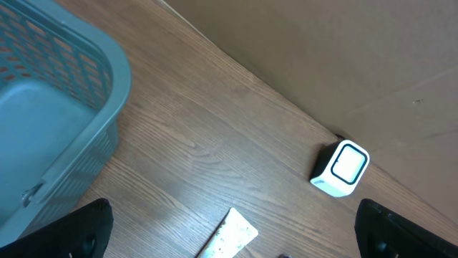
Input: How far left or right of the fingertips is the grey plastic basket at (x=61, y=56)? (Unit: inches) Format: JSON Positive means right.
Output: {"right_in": -9.2}
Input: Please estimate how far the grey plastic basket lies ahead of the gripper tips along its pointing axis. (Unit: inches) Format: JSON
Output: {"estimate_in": 10.1}
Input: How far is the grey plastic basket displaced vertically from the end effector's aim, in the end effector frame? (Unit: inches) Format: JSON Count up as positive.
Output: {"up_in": 0.9}
